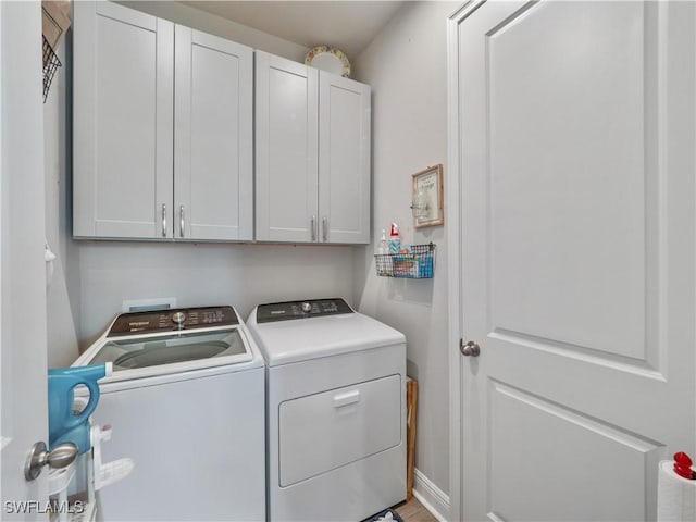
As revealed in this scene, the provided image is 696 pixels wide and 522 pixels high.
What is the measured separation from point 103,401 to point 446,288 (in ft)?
4.80

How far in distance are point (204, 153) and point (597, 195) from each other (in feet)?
5.66

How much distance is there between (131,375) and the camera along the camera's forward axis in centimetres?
106

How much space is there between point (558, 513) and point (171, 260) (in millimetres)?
2163

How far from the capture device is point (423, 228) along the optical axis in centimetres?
165

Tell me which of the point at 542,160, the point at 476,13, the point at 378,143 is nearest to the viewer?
the point at 542,160

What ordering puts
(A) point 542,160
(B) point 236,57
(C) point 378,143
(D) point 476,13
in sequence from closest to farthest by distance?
(A) point 542,160 → (D) point 476,13 → (B) point 236,57 → (C) point 378,143

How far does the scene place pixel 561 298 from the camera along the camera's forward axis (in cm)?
99

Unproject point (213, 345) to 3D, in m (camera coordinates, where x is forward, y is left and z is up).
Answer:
(1.46, 0.66, -0.42)

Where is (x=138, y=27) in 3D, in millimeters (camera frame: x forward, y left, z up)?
(1437, 1020, 1136)

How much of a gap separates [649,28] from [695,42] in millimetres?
120

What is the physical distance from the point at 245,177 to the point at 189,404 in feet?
3.85

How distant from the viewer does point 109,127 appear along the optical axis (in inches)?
55.0

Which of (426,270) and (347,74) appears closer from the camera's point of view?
(426,270)

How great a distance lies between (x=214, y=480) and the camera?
1154 millimetres

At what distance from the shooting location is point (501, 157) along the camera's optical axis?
1174 mm

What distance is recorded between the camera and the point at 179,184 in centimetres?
154

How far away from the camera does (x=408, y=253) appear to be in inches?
64.8

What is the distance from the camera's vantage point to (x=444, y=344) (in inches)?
60.4

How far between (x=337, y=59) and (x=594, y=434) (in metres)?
2.51

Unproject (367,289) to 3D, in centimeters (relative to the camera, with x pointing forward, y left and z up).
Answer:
(220, -14, -21)

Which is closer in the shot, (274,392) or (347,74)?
(274,392)

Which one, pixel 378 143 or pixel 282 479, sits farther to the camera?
pixel 378 143
